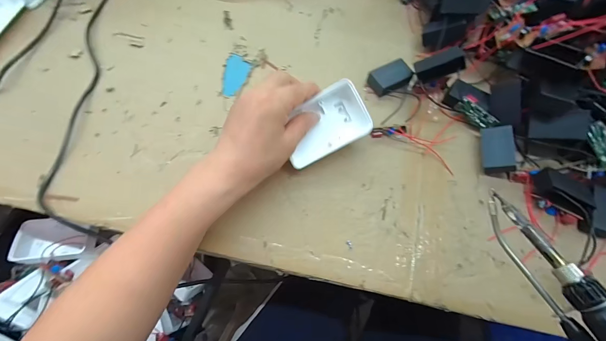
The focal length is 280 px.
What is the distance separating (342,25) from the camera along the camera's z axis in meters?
0.386

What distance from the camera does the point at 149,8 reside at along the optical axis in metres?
0.381

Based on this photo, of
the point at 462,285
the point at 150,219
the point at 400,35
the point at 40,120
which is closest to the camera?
the point at 150,219

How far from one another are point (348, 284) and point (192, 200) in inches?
6.31

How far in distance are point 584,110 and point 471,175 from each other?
116mm

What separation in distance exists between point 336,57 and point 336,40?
0.094ft

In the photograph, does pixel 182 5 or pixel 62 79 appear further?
pixel 182 5

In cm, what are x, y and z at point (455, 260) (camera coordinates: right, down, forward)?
(14.8, 8.8, 27.5)

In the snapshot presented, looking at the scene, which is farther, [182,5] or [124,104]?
[182,5]

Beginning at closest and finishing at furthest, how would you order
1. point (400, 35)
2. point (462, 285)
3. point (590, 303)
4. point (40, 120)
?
point (590, 303) → point (462, 285) → point (40, 120) → point (400, 35)

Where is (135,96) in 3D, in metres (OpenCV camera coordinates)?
(-0.198, -0.088, 0.334)

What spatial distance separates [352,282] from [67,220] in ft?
0.944

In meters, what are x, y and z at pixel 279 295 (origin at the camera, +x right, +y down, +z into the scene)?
(-0.049, 0.258, 0.586)

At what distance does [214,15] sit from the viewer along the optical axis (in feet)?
1.256

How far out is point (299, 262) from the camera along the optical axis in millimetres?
271

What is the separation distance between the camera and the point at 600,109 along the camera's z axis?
0.283 metres

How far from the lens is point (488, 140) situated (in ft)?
1.009

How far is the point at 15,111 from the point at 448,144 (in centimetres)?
49.1

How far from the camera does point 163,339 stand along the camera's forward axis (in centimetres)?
36.1

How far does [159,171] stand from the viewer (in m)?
0.302

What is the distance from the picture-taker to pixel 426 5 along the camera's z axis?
1.270 ft

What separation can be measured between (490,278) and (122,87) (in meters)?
0.448

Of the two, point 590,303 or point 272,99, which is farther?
point 272,99
